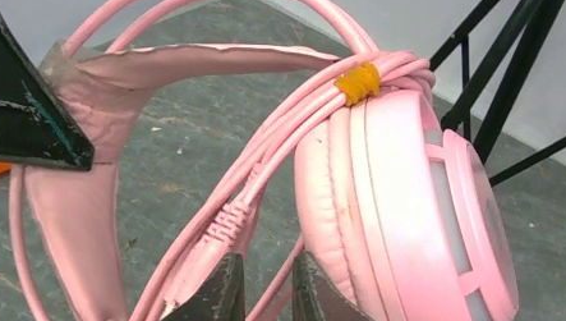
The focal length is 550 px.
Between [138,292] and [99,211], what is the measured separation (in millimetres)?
231

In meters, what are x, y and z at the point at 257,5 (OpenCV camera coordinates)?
(-0.040, -0.237, 0.872)

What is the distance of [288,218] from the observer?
54.7 centimetres

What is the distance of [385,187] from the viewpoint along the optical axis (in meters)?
0.150

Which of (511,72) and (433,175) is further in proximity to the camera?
(511,72)

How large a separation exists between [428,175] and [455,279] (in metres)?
0.028

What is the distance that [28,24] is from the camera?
73.9 cm

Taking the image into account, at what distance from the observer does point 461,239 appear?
14.8 cm

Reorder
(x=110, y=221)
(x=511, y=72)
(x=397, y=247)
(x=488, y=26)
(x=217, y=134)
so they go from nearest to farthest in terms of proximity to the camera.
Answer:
1. (x=397, y=247)
2. (x=110, y=221)
3. (x=511, y=72)
4. (x=217, y=134)
5. (x=488, y=26)

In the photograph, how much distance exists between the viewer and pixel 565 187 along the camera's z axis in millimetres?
624

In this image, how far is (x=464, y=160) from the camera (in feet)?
0.523

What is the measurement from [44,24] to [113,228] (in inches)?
23.25

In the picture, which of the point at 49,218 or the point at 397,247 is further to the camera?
the point at 49,218

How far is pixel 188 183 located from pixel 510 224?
1.103 feet

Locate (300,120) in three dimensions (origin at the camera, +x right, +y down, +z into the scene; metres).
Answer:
(0.005, -0.011, 0.166)

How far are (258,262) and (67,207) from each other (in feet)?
0.924

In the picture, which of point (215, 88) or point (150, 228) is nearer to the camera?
point (150, 228)

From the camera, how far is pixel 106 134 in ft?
0.855

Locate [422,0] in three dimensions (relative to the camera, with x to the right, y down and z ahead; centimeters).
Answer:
(17.8, -20.3, 72.3)

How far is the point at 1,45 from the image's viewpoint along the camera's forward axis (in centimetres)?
22.1

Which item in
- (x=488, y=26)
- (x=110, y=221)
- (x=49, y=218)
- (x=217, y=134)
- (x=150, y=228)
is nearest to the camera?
(x=49, y=218)

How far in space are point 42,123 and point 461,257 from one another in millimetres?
181

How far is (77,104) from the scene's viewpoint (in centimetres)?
24.9
